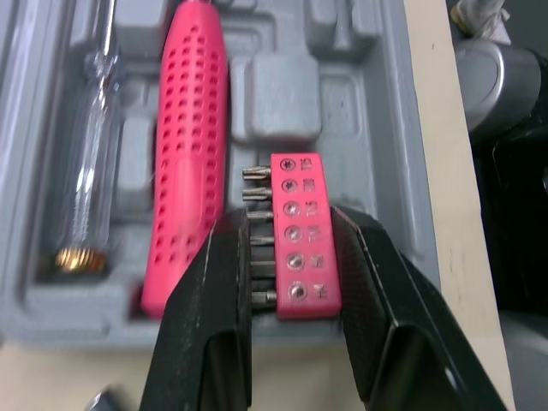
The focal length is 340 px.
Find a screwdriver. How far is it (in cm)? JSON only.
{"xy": [191, 137], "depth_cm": 9.9}
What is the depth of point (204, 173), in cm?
9.7
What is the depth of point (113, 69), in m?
0.112
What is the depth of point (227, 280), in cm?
6.5
